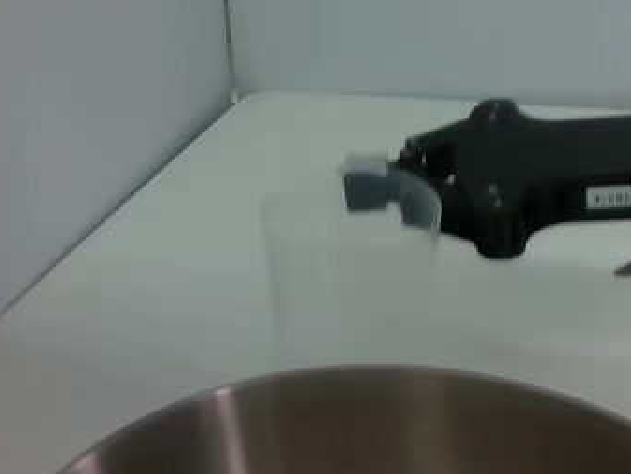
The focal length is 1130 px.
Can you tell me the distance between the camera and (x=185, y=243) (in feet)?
2.19

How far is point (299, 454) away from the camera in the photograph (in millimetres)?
379

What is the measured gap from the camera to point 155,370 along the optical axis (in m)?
0.55

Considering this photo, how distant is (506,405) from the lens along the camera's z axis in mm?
371

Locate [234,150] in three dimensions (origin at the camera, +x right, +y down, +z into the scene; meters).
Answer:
(-0.056, -0.061, 0.790)

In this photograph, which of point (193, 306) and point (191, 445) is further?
point (193, 306)

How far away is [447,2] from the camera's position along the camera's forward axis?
820mm

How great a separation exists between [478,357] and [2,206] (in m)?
0.26

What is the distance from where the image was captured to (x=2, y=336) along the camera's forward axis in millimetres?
586

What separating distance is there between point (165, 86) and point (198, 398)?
43.8cm

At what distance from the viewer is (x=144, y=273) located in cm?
63.9

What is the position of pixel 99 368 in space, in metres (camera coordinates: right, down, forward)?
(-0.106, 0.065, 0.556)

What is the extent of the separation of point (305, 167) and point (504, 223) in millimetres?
314

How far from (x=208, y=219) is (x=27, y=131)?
0.14 metres

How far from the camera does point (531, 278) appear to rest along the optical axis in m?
0.61

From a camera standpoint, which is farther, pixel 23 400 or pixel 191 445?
pixel 23 400

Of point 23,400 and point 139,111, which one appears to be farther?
point 139,111
